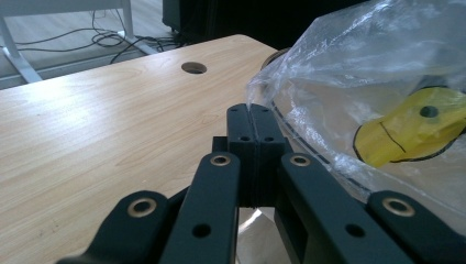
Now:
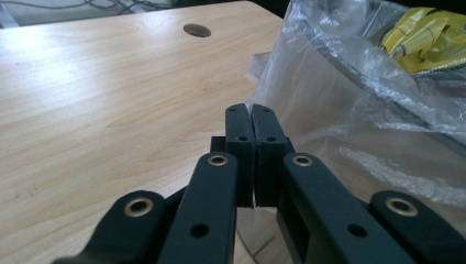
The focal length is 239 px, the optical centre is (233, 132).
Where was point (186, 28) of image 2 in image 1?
[184, 66]
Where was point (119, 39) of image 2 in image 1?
[124, 83]
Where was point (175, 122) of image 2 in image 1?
[176, 156]
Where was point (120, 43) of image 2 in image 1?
[125, 87]
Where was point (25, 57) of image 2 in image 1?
[45, 108]
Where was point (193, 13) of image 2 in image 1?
[190, 52]
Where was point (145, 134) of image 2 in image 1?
[150, 169]
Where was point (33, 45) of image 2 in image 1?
[51, 96]
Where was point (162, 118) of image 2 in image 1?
[164, 153]
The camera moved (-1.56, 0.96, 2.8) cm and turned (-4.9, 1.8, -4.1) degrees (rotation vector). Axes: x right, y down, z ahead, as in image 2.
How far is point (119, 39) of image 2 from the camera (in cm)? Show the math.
In image 1: (124, 83)
Lens distortion: small
With the camera's turn undone = (124, 83) rotated by (4.9, -1.8, 4.1) degrees = (117, 52)
Shift in y = 52 − 39 = 13 px
Pixels from centre = 52 − 132 = -80 px
Depth = (focal length × move down − pixels from centre × move ahead) ÷ shift = (239 × 0.96 − (-80) × 2.8) ÷ 13 = (229.44 − (-224)) ÷ 13 = 453.44 ÷ 13 = 34.9 cm
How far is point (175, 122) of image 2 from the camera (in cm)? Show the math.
In image 1: (176, 156)
Lens distortion: small
With the camera's turn undone = (176, 156) rotated by (4.9, -1.8, 4.1) degrees = (167, 131)
Shift in y = 131 − 122 = 9 px, too small to triangulate
Depth by eye ≈ 25.6 cm
